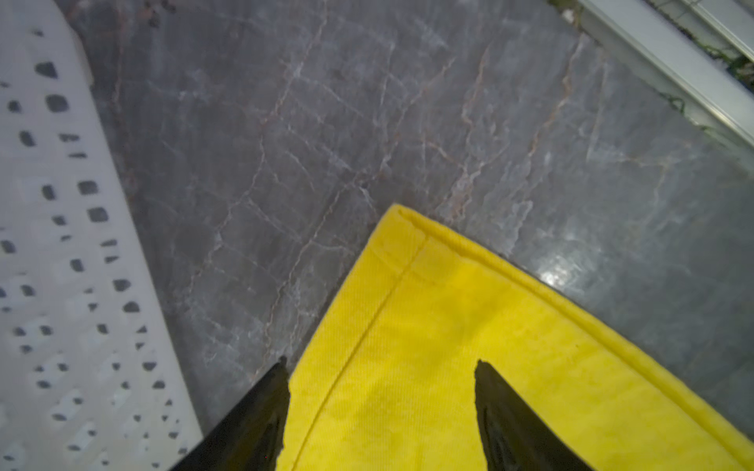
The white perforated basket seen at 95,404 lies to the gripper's left.
